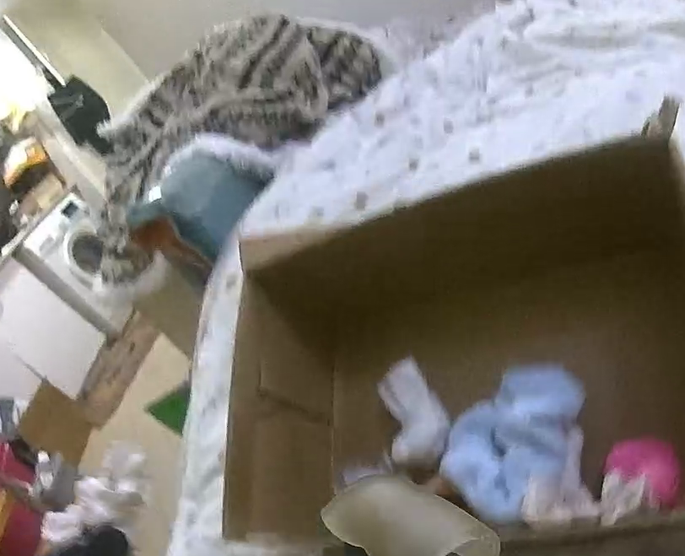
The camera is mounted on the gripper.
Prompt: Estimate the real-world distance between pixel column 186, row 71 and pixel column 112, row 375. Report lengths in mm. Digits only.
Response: 1772

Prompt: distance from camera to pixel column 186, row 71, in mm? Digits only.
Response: 1273

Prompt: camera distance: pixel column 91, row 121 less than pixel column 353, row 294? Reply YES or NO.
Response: NO

